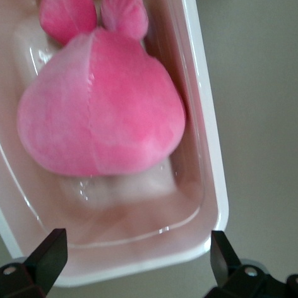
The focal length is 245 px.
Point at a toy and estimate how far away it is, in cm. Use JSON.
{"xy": [99, 108], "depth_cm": 22.2}
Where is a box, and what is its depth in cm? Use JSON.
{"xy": [207, 152], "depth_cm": 25.0}
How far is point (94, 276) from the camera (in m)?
0.265
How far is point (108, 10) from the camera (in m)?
0.278
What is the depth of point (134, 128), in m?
0.233
